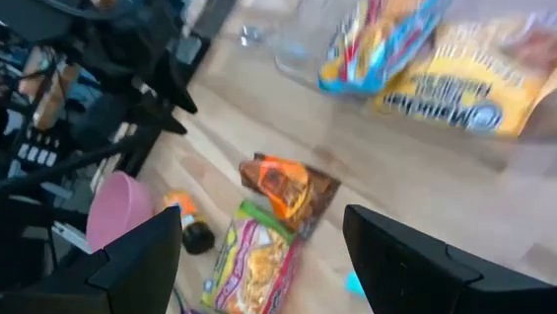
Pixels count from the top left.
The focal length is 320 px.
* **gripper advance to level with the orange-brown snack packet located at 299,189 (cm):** 25.6
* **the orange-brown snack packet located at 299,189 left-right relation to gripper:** right
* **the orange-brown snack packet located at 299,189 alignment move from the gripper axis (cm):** right 6.0 / down 10.2
